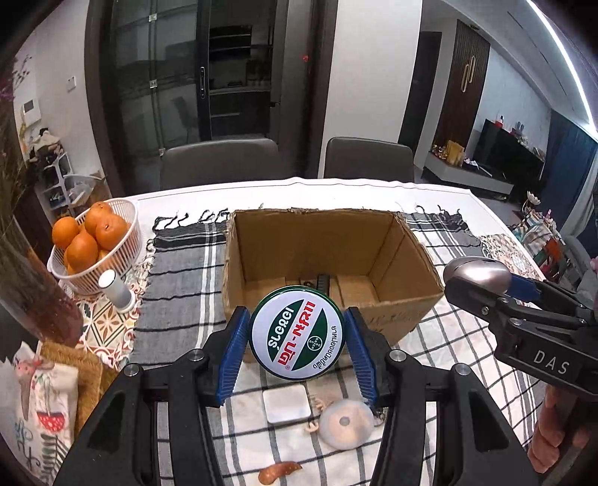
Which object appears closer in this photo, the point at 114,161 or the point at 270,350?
the point at 270,350

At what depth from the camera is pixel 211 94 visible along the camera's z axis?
2.432m

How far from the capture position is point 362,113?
4.142ft

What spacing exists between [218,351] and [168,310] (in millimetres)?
322

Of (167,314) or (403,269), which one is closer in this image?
(403,269)

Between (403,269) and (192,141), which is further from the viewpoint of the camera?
(192,141)

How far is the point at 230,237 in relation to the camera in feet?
0.805

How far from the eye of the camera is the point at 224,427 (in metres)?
0.223

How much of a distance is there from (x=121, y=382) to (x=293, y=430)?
0.856 ft

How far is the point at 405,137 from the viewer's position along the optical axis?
8.648ft

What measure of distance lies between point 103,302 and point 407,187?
0.907 meters

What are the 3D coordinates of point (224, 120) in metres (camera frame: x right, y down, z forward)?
(-1.018, -1.883, 2.745)

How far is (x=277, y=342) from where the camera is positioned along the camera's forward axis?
98 millimetres

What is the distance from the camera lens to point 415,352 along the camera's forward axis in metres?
0.309

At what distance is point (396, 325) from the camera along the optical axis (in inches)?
9.42

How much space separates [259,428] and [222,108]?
134.95 inches

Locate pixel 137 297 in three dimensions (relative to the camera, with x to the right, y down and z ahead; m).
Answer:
(-0.292, 0.079, 0.343)

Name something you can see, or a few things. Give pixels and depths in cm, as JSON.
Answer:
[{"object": "round green-and-white tin", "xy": [296, 333], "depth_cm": 9.9}, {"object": "open cardboard box", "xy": [325, 239], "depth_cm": 32.7}, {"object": "desk", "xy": [441, 190], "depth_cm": 73.8}, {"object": "white square tile", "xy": [286, 405], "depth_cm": 23.4}]
